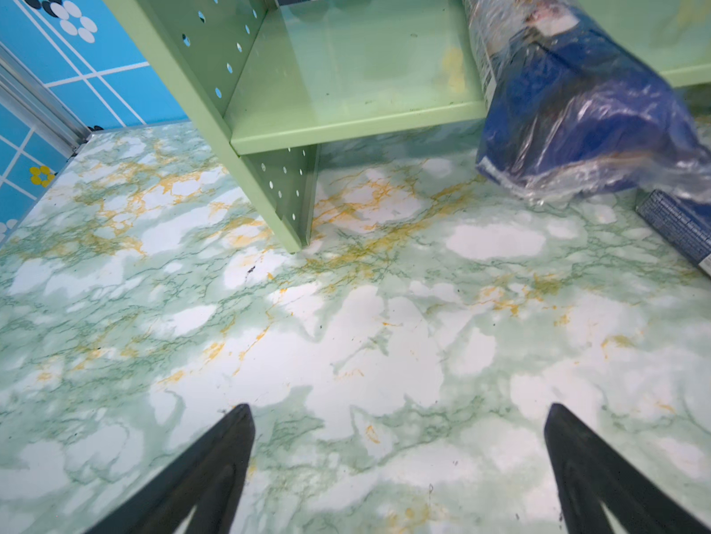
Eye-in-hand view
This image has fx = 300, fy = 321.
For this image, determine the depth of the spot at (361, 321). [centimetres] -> 25 centimetres or so.
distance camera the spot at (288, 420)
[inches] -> It's roughly 9 inches from the lens.
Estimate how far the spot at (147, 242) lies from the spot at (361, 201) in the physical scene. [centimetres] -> I get 24 centimetres.
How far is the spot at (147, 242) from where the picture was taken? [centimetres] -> Somewhere near 36 centimetres.
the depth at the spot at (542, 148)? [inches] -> Around 4 inches.
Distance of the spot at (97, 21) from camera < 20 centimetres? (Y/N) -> N
